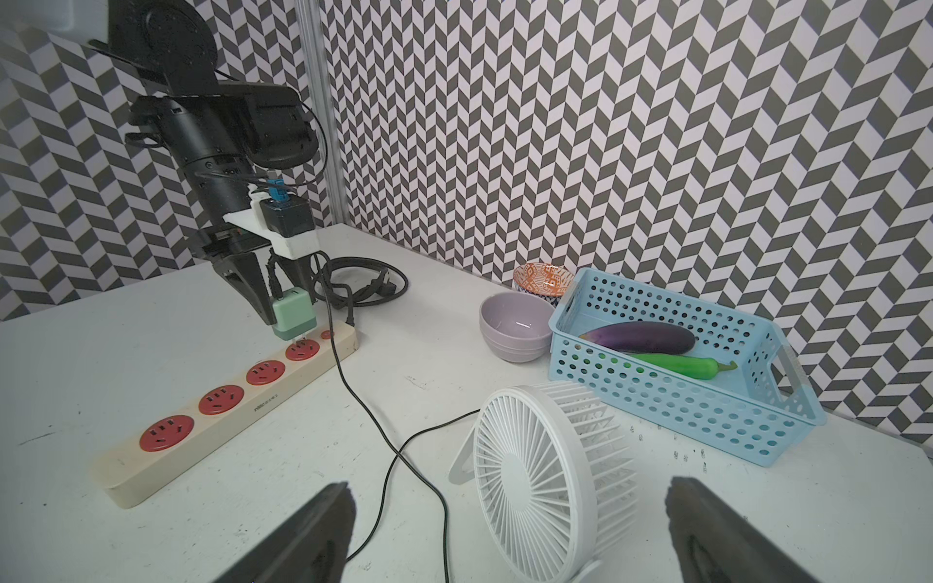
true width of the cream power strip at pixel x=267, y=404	5.1 cm
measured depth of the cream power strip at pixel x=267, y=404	35.8 cm
